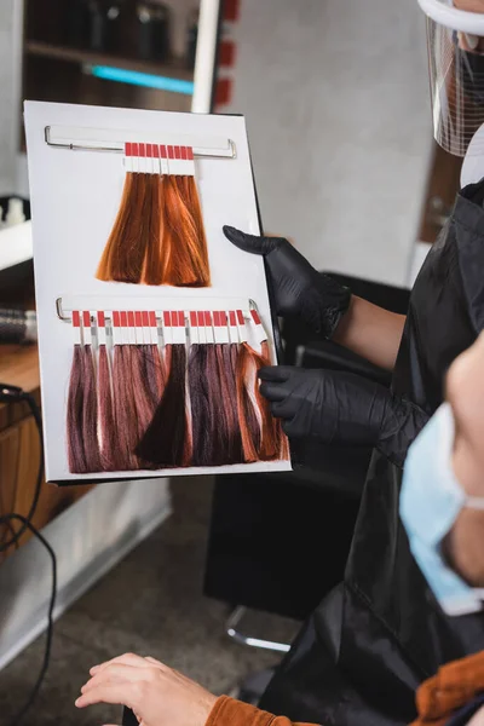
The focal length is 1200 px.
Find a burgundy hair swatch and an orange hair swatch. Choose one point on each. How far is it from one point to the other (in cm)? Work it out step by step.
Burgundy hair swatch: at (75, 415), depth ≈ 121.9 cm
Orange hair swatch: at (157, 234), depth ≈ 132.8 cm
Gap in the image plane ≈ 21.0 cm
Depth gap = 132.8 - 121.9 = 10.9 cm
Straight-line distance = sqrt(gap in the image plane^2 + depth gap^2) = sqrt(21.0^2 + 10.9^2) = 23.7 cm
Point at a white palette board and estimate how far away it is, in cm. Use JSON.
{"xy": [86, 232], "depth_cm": 127.1}
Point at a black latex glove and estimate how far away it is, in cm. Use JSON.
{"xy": [341, 409], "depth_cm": 125.2}
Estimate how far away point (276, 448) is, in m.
1.28
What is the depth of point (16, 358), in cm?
155.7
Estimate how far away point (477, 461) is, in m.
0.78
